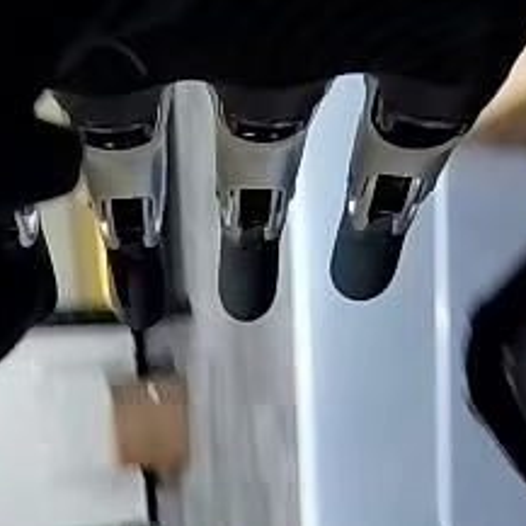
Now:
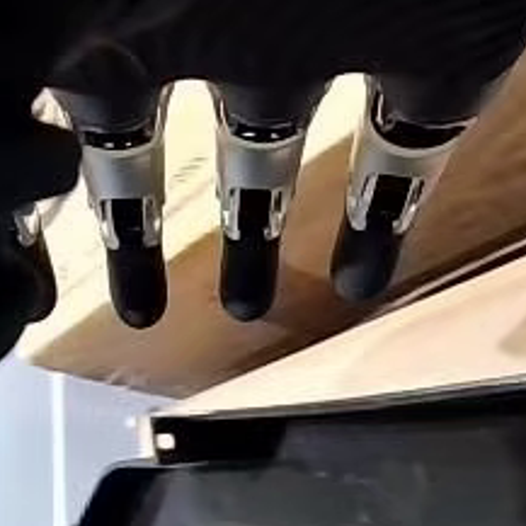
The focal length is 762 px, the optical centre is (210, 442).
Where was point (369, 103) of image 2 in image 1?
on the gripper
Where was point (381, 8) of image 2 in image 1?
on the gripper
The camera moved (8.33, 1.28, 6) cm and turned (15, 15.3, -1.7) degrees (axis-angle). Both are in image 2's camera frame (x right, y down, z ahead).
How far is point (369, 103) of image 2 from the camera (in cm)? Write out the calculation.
In image 1: it moves with the camera, so can't triangulate
Depth ≈ 12.1 cm
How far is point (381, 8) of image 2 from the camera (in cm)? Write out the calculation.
In image 1: it moves with the camera, so can't triangulate
Depth ≈ 7.6 cm
